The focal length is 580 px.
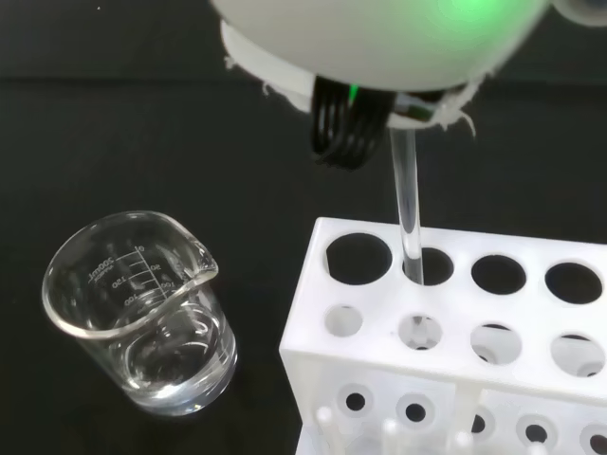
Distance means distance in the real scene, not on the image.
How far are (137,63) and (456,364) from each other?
1.410 ft

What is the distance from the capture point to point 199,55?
529mm

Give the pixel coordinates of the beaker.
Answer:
(142, 308)

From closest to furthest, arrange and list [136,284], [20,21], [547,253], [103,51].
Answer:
[547,253] < [136,284] < [103,51] < [20,21]

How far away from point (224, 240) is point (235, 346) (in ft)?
0.276

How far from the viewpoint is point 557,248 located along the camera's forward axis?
0.814 feet

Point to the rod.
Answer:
(407, 212)

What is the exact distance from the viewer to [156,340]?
25.8cm

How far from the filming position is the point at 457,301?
0.776 ft

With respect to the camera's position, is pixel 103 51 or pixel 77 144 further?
pixel 103 51

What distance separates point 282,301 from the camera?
0.350 metres

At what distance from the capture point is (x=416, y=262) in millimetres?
244

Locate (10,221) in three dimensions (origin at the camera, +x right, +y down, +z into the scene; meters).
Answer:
(-0.213, -0.005, 0.422)

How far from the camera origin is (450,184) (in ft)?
1.289

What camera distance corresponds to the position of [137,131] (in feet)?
1.542

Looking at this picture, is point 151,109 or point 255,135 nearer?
point 255,135

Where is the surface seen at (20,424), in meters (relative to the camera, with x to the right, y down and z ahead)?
(-0.157, 0.108, 0.320)

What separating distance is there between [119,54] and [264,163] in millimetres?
218

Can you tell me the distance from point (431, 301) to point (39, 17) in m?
0.557
